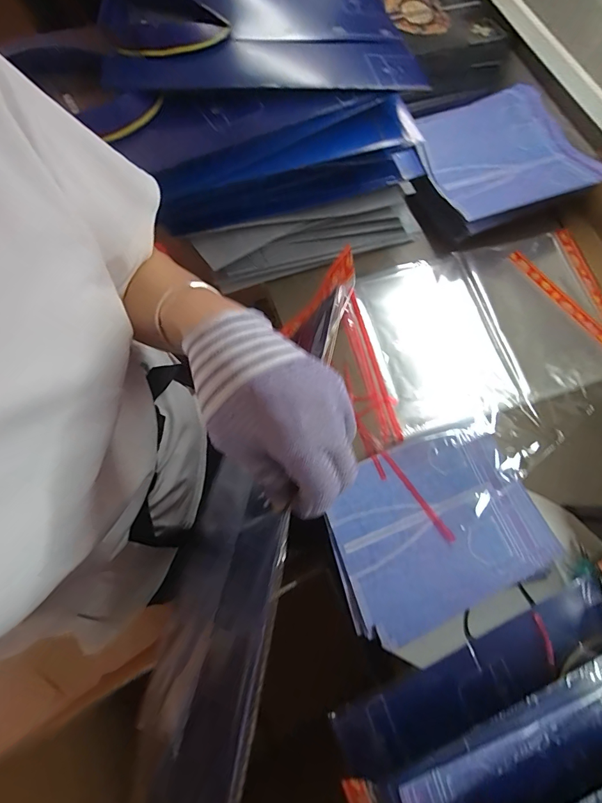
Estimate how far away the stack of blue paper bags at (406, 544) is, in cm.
55.7
